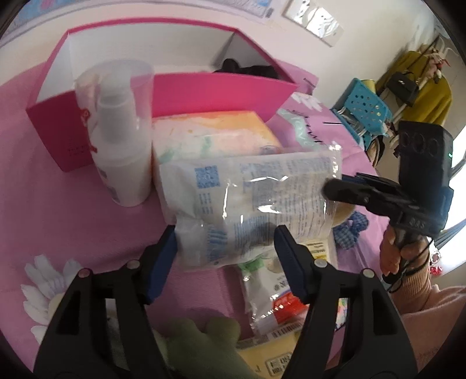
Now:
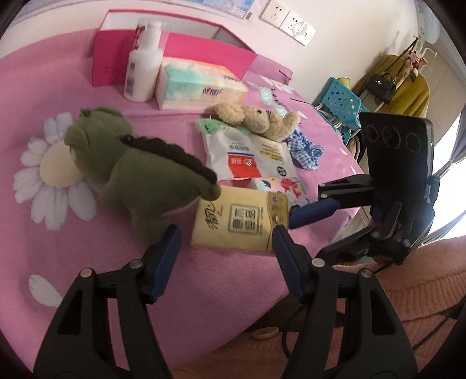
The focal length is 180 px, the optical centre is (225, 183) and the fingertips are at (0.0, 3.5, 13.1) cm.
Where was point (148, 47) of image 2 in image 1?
[118, 140]
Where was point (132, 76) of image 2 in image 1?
[110, 185]
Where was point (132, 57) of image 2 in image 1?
[97, 162]
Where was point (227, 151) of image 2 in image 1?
[271, 296]
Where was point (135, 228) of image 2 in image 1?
out of view
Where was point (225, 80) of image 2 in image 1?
[264, 159]
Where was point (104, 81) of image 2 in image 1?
[76, 165]
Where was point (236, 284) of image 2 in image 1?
out of view
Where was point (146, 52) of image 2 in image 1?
[118, 151]
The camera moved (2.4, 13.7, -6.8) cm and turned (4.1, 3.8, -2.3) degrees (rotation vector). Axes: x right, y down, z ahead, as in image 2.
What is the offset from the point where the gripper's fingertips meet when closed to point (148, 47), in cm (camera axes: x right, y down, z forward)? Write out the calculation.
Same point in image 1: (118, 140)
Lens distortion: too large to triangulate
Estimated depth ~ 14.9 cm
Right of the camera ~ -9.0 cm
Down from the camera ~ -15.7 cm
From the fingertips = (right, down, depth) - fingertips = (-9.0, -15.7, 14.9) - (0.0, 3.5, 13.1) = (-9.0, -19.2, 1.8) cm
If I closed now, would that point be between the fingertips? no
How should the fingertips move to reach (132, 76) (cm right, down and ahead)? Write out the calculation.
Same point in image 1: (110, 185)
Lens distortion: too large to triangulate
Estimated depth ~ 17.2 cm
Right of the camera ~ -11.6 cm
Down from the camera ~ -13.2 cm
From the fingertips = (right, down, depth) - fingertips = (-11.6, -13.2, 17.2) - (0.0, 3.5, 13.1) = (-11.6, -16.7, 4.1) cm
If I closed now, would that point be between the fingertips? no
